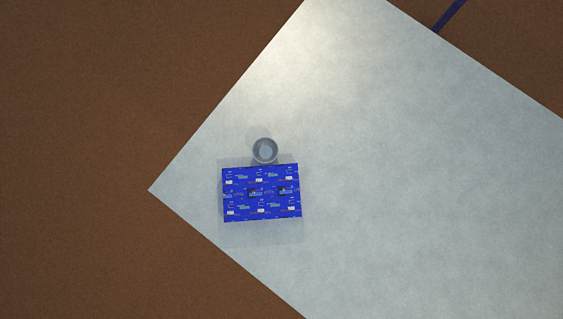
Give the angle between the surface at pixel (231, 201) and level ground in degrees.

0

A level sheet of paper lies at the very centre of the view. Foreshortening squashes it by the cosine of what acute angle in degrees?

8

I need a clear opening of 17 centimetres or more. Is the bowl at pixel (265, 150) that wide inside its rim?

No.

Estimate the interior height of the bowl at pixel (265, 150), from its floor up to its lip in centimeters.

4

